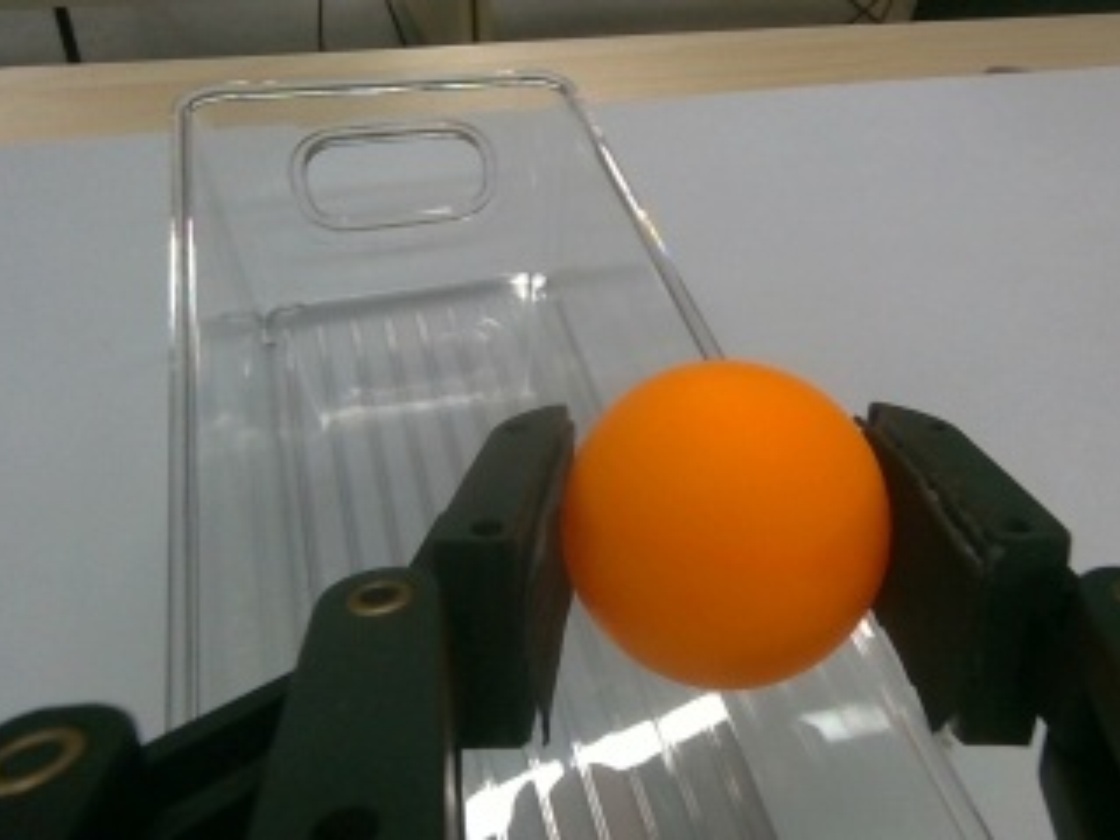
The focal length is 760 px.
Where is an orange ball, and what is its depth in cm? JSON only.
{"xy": [722, 505], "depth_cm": 6.8}
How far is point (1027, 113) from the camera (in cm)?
39.0
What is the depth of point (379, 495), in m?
0.20
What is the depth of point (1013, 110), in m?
0.39
